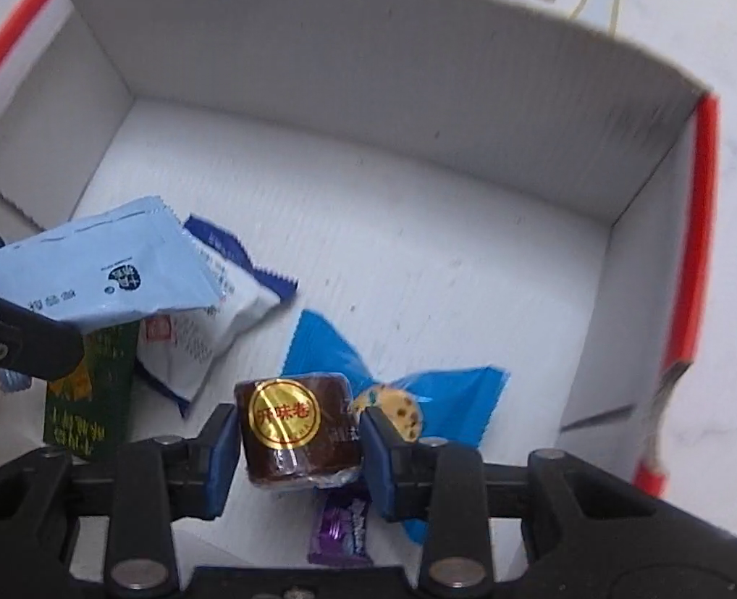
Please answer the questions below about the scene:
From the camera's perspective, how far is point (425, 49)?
186mm

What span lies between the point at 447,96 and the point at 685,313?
0.13 meters

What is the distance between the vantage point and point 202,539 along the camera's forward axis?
0.21 meters

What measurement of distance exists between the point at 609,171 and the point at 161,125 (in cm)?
23.1

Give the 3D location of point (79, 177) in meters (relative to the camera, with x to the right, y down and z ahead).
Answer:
(-0.156, -0.067, 0.258)

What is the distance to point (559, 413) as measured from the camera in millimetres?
221

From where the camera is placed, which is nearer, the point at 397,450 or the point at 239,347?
the point at 397,450

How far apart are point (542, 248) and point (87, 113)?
24.1 cm

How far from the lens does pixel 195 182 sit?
26.2 cm

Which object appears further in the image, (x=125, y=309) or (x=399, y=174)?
(x=399, y=174)

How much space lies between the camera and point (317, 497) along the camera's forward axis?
21.2cm

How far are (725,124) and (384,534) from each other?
0.962 ft

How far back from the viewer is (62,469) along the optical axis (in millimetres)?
77

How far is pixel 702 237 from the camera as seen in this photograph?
0.424 ft

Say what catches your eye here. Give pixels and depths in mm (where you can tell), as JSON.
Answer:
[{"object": "small purple candy", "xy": [340, 530], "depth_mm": 195}, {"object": "bright blue packet", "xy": [428, 400]}, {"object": "round brown candy", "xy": [294, 426], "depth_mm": 131}, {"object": "white-and-navy packet", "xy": [203, 320]}]

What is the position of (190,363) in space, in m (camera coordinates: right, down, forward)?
(-0.075, 0.028, 0.220)

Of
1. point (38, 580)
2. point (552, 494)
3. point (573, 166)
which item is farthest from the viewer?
point (573, 166)

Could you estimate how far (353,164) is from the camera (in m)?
0.26
